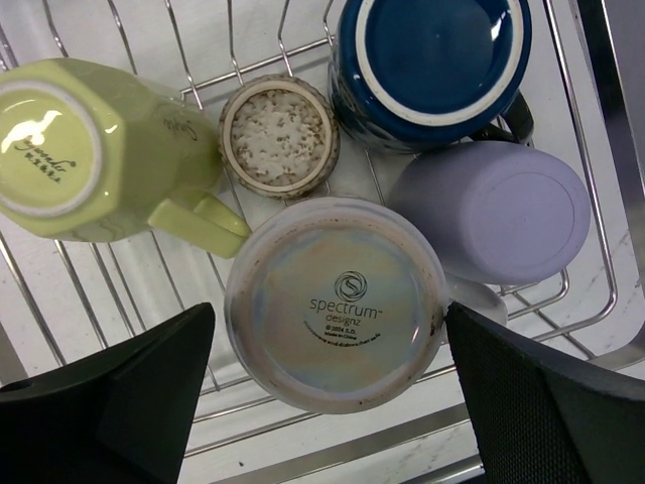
> If you cut the photo vertically between the small speckled cup at pixel 279,134 and the lavender cup at pixel 494,212, would the lavender cup at pixel 494,212 be on the right-hand piece?
yes
> Swinging the camera left or right would put the navy mug farther from the centre of view. Which is it?
left
> Taking x to grow rightward, would the offset dx = x_object - x_centre for the navy mug be negative or positive?
positive
> To hold on to the lavender cup at pixel 494,212 for as long as possible while panning, which way should the camera go, right or left?
right
